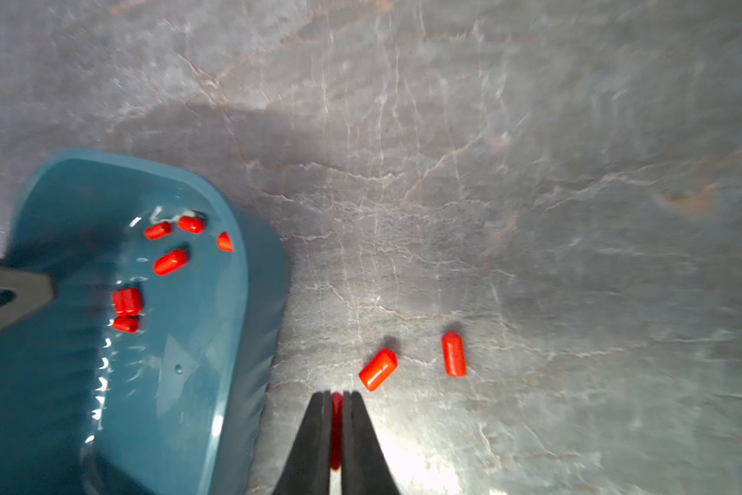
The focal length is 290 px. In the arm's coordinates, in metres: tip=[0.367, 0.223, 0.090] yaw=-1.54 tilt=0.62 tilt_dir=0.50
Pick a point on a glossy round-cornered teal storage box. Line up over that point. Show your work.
Glossy round-cornered teal storage box: at (117, 421)
Going straight down, the gripper lands at: (333, 413)
Offset right in the image ≈ -0.193 m
Offset up in the image ≈ -0.062 m
Image right, in the arm's axes = (cos(yaw), sin(yaw)) = (cos(-1.54), sin(-1.54)) = (0.031, -1.000)
Image up, in the arm's axes = (-sin(yaw), cos(yaw)) = (1.000, 0.031)
Move = offset right * image right + offset up * image up = -0.193 * (0.031, -1.000) + (-0.062) * (1.000, 0.031) = (-0.068, 0.191) m
Goal = tip + move = (0.367, 0.223) + (-0.068, 0.191) = (0.299, 0.414) m
Distance to move = sqrt((-0.068)^2 + 0.191^2) = 0.203 m
Lined up before the move (within 0.02 m)? 0.203 >= 0.02, so no
